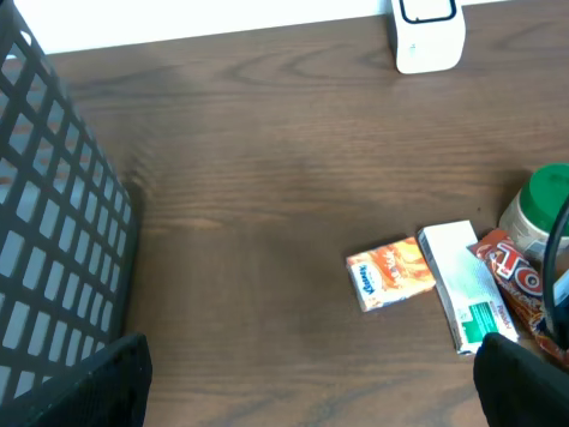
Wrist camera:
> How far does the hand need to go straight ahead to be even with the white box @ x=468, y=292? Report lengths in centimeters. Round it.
23 centimeters.
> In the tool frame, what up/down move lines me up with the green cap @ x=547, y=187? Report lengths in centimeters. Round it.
6 centimeters down.
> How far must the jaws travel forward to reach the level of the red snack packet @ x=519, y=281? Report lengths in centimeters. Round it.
22 centimeters.
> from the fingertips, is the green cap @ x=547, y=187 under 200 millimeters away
No.
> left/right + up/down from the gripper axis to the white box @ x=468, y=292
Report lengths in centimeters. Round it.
15 centimeters right, 15 centimeters down.
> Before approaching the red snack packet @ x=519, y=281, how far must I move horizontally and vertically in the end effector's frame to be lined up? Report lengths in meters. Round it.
0.19 meters right, 0.14 meters down.
